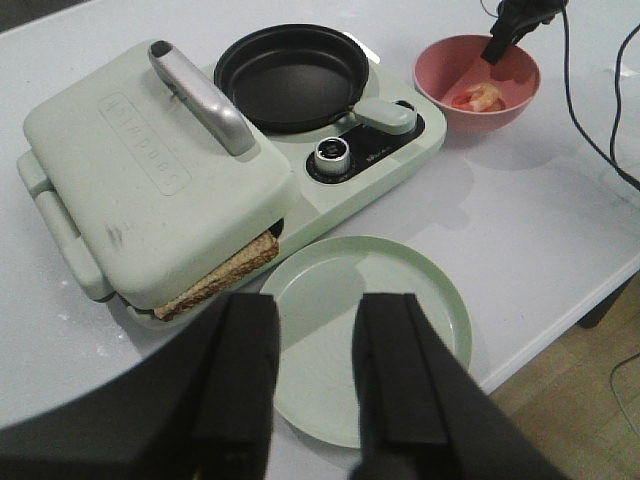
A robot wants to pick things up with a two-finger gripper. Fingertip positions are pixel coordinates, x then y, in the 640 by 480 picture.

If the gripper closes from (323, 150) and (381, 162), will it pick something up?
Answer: No

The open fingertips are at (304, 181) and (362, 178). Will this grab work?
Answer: No

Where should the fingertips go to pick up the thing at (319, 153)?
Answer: [[304, 163], [360, 160]]

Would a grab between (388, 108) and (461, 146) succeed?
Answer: No

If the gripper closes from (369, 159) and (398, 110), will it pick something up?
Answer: Yes

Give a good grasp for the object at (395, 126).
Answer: [[350, 112], [420, 149]]

